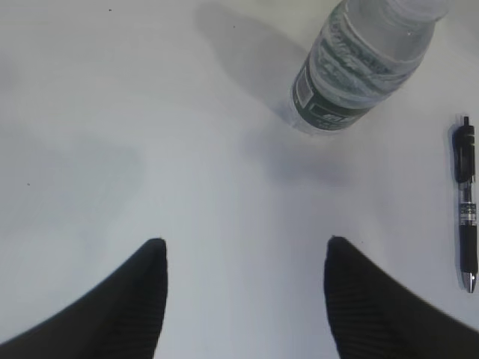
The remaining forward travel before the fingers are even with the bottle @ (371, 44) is 0.089 m.
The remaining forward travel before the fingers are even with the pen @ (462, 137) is 0.191 m.
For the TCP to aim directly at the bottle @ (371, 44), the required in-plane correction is 0.061 m right and 0.064 m up.
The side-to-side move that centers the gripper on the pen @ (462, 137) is 0.178 m right.
